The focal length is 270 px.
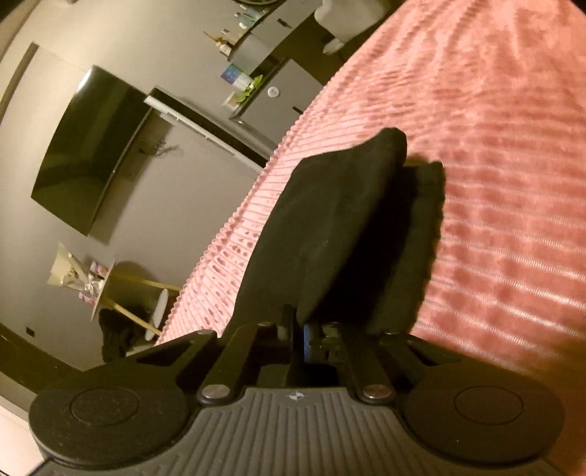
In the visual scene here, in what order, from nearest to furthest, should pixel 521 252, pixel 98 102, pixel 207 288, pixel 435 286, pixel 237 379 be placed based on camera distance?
pixel 237 379 → pixel 521 252 → pixel 435 286 → pixel 207 288 → pixel 98 102

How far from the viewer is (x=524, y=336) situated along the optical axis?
83mm

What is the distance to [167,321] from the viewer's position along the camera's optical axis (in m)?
0.487

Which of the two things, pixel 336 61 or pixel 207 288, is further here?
pixel 336 61

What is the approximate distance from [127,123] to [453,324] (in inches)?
70.05

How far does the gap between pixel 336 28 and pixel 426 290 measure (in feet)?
4.476

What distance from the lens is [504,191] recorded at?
0.119m

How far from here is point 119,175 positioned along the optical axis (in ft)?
4.861

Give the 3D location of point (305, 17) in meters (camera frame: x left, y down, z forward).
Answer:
(-0.040, -1.178, 1.037)

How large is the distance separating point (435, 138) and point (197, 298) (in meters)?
0.376

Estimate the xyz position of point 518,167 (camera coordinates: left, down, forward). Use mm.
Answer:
(-127, -46, 115)

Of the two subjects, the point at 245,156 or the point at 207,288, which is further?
the point at 245,156

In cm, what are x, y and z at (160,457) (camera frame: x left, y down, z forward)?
(2.4, 3.8, 3.4)

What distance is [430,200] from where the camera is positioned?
0.498 feet

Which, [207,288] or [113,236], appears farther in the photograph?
[113,236]

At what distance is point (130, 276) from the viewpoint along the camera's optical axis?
1.669 m

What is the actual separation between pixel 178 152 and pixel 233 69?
62.5cm

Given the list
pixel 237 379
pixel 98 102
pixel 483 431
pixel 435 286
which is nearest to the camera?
pixel 483 431

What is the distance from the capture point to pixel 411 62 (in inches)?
10.15

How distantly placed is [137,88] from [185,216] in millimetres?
914

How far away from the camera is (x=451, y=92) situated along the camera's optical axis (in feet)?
0.605

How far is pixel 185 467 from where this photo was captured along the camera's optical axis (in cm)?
3.3

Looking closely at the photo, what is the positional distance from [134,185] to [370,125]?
5.701ft
